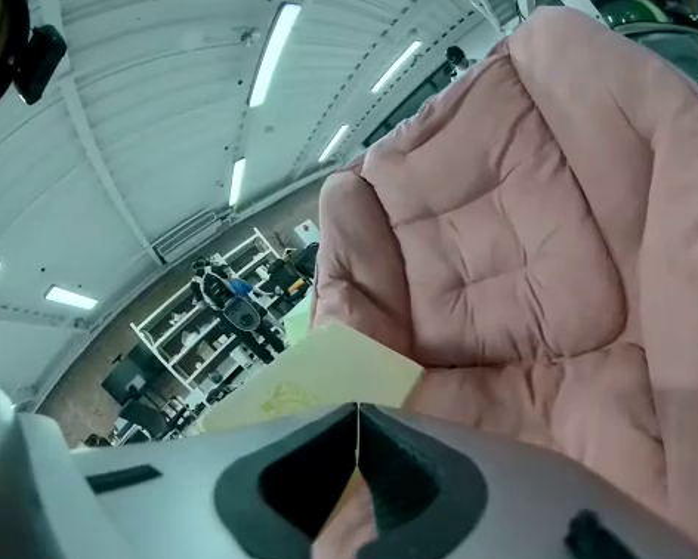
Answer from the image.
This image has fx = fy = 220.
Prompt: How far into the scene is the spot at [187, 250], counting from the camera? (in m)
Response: 4.15 m.

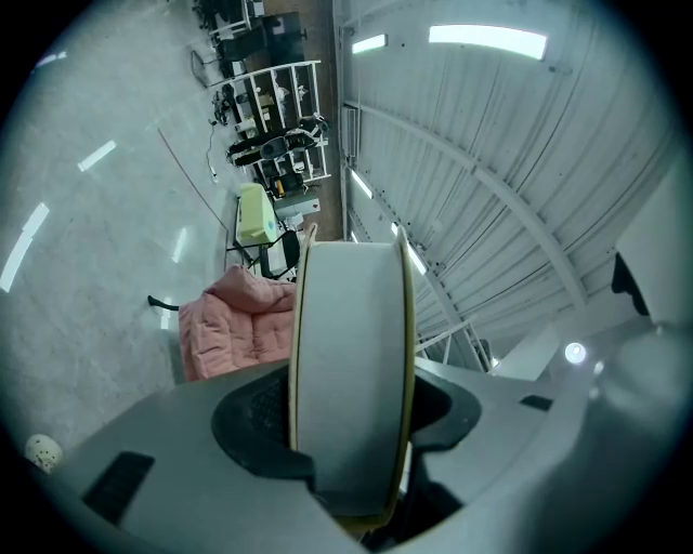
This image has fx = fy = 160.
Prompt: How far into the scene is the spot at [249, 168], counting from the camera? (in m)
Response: 3.13 m.

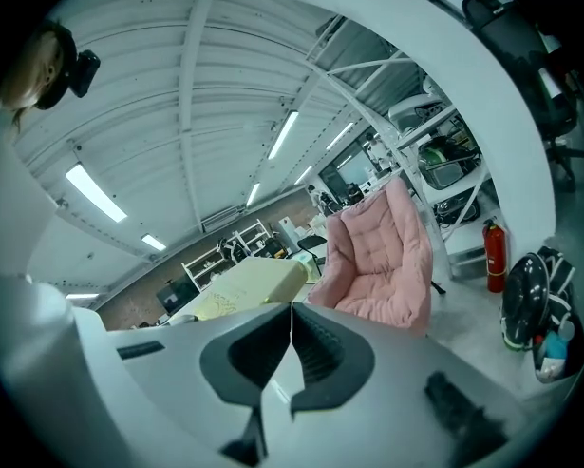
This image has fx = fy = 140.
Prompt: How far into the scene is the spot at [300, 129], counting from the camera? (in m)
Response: 3.25 m.

